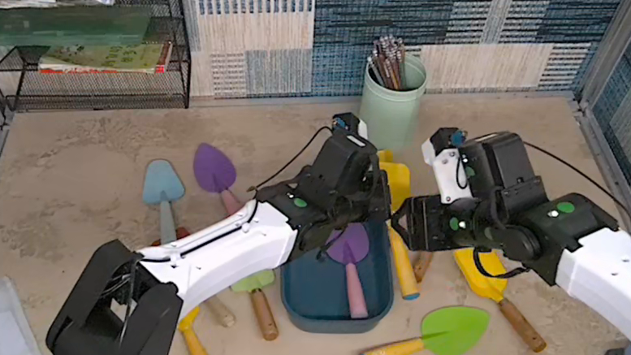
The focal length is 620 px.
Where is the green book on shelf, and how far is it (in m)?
(6, 27), 1.003 m
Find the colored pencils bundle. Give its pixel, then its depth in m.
(387, 58), 1.052 m
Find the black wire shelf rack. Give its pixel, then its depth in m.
(129, 54), 1.033 m
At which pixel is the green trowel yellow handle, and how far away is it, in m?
(451, 331), 0.927 m
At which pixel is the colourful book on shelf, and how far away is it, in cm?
(141, 58), 102.6 cm
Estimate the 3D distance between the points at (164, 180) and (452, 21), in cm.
60.6
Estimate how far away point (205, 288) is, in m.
0.564
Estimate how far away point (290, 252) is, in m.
0.662
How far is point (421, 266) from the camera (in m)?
0.962
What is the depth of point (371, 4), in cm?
111.0
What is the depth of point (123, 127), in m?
1.195
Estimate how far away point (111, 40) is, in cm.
95.5
